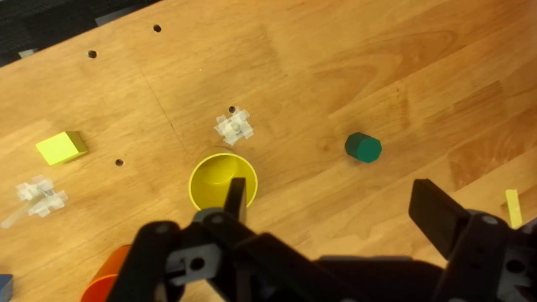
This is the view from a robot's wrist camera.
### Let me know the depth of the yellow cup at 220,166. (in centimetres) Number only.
42

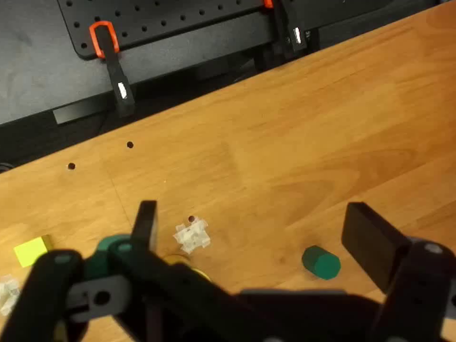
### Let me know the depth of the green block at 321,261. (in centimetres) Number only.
48

